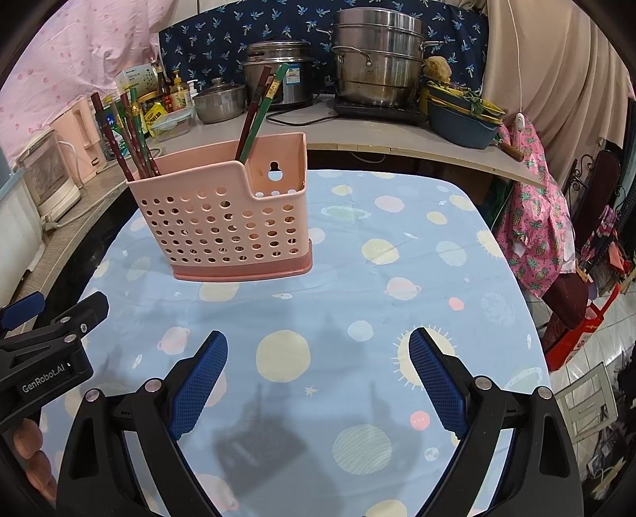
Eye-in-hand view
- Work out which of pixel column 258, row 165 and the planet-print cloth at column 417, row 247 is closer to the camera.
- pixel column 258, row 165
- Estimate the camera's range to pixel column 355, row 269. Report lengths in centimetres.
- 28.7 centimeters
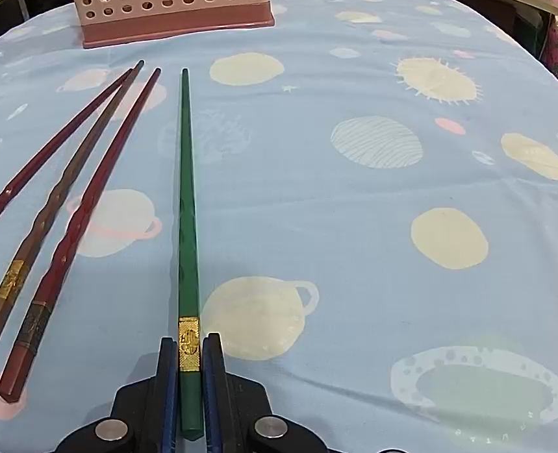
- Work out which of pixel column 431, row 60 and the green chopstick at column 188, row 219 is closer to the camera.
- the green chopstick at column 188, row 219
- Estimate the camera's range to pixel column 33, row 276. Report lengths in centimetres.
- 14.2 centimeters
